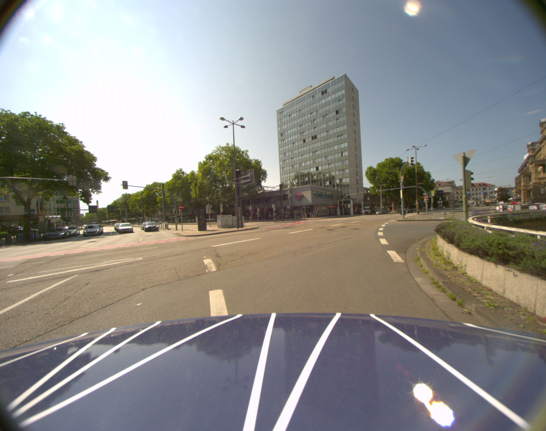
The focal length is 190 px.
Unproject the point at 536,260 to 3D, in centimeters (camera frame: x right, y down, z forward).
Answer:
(329, 53, 240)

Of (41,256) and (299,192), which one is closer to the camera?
(41,256)

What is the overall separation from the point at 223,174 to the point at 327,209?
106 feet

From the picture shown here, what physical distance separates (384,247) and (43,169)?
4373 centimetres

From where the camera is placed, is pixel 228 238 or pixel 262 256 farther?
pixel 228 238

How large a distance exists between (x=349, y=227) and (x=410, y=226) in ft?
15.1

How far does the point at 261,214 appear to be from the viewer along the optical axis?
2523 inches

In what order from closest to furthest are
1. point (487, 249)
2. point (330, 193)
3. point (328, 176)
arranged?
point (487, 249)
point (330, 193)
point (328, 176)

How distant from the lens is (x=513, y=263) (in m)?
2.68

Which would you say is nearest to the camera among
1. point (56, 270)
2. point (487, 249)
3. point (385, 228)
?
point (487, 249)

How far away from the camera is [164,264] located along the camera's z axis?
22.8 ft

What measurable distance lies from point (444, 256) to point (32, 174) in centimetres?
5232

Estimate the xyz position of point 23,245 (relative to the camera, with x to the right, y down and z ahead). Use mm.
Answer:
(-25001, 2740, 19160)

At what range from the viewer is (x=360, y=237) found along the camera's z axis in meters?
11.5

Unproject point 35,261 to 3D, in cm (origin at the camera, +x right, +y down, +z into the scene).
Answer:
(-1170, 214, 941)

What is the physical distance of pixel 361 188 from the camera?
66.5m

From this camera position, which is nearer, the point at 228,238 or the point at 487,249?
the point at 487,249

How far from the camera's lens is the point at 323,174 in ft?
215

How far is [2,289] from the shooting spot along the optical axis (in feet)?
17.2

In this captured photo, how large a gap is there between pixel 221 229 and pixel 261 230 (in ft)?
22.7

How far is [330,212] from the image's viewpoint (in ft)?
201

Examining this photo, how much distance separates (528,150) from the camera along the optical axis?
55.4 m

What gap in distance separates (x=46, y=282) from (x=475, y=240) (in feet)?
36.0
